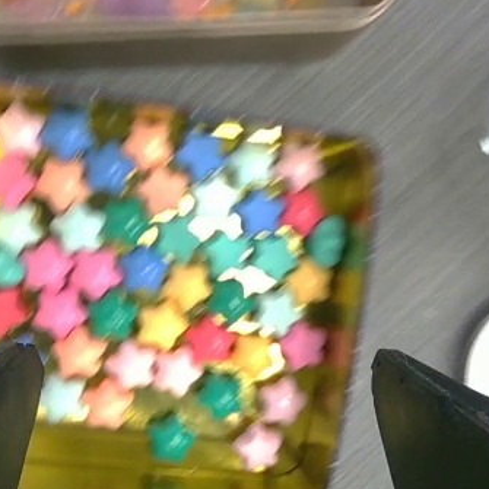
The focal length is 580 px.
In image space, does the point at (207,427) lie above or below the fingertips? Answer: Below.
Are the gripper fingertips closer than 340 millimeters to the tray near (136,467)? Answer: Yes.
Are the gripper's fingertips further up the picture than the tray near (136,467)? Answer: Yes.
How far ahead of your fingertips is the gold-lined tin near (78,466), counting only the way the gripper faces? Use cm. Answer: 2.4 centimeters.
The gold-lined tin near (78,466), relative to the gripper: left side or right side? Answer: Left.
